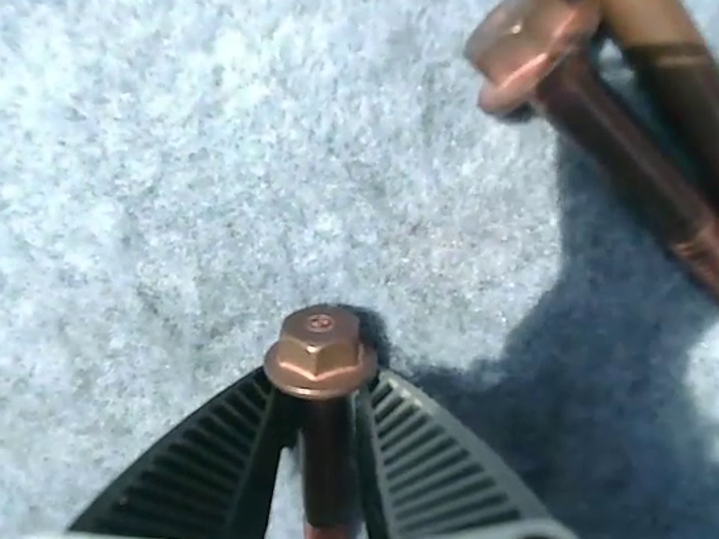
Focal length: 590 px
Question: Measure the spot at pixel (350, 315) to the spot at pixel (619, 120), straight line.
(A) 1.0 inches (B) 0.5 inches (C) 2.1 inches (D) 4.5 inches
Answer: (C)

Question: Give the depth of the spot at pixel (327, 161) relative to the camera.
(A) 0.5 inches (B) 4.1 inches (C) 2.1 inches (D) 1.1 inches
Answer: (B)

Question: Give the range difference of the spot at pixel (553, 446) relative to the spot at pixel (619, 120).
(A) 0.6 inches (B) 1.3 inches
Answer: (B)

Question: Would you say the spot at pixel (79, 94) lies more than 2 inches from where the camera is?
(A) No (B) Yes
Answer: (B)

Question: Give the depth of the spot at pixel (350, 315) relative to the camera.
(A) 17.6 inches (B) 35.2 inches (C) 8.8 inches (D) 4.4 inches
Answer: (D)

